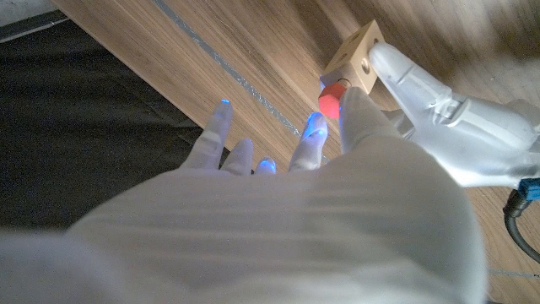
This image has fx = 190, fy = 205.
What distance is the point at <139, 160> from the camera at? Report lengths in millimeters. 475 mm
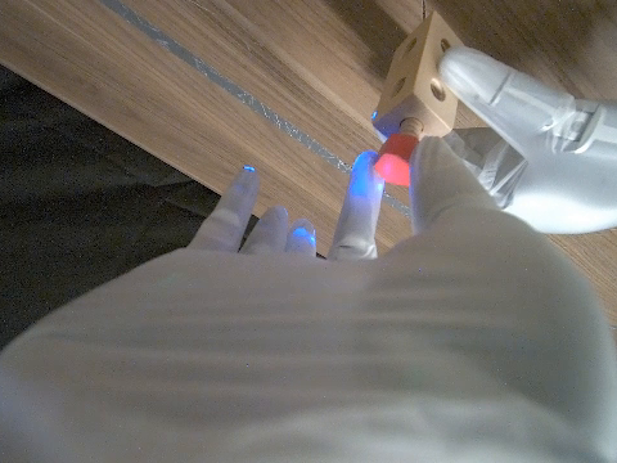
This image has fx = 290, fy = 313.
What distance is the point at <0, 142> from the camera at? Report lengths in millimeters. 465 mm
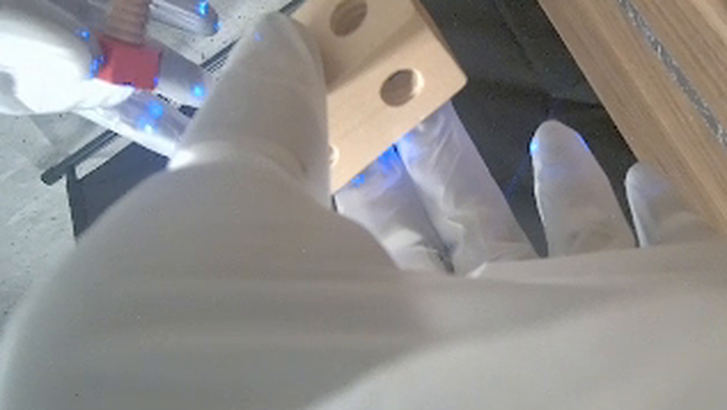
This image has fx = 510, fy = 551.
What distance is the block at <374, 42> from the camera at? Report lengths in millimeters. 129 mm
